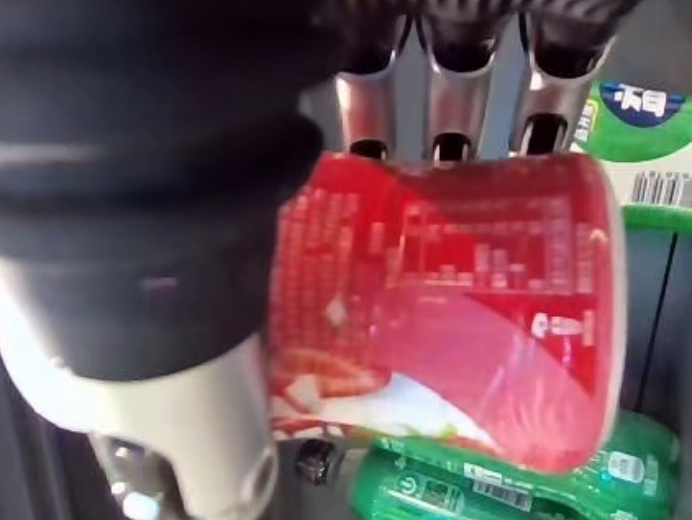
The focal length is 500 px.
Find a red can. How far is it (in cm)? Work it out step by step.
Location: (450, 299)
Edges: (447, 166), (447, 438)
Size in pixels = 438 - 166 = 272 px
Physical size ≈ 5.4 cm
Distance from the camera = focal length × physical size / size in pixels = 500 × 5.4 / 272 = 9.9 cm
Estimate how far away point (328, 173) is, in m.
0.102
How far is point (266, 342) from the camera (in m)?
0.077
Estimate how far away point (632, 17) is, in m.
0.256
